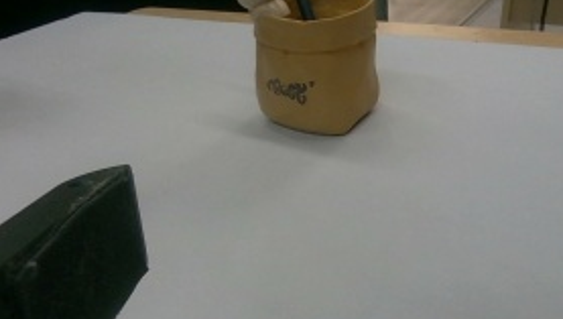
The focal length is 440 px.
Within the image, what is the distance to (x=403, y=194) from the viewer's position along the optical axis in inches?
9.10

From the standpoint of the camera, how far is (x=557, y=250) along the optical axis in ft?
0.579

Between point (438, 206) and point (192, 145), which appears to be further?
point (192, 145)

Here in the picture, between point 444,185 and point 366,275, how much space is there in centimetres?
7.6

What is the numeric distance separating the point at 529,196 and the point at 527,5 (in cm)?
143.7

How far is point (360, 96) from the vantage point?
0.949 feet

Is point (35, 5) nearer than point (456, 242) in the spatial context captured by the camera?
No

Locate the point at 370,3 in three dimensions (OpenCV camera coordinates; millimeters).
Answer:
(55, -95, 270)

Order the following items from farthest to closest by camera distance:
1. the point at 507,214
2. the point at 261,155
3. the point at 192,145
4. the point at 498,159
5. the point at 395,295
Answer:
the point at 192,145 → the point at 261,155 → the point at 498,159 → the point at 507,214 → the point at 395,295

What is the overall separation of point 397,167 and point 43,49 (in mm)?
500

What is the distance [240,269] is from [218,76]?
9.93 inches

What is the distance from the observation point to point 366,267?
0.192m

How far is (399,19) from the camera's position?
2.700 metres

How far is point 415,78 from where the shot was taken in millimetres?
352

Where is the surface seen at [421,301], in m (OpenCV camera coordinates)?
(0.057, 0.058, 0.171)

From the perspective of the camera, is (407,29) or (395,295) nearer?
(395,295)

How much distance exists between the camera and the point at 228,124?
0.335 m

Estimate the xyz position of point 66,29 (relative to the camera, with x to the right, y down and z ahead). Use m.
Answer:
(-0.293, -0.177, 0.656)

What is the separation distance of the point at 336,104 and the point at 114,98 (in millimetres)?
224

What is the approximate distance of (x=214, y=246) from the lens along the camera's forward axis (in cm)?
22.4

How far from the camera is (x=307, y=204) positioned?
0.787ft

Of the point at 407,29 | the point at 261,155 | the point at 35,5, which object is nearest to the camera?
the point at 261,155

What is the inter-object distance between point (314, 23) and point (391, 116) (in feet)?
0.293
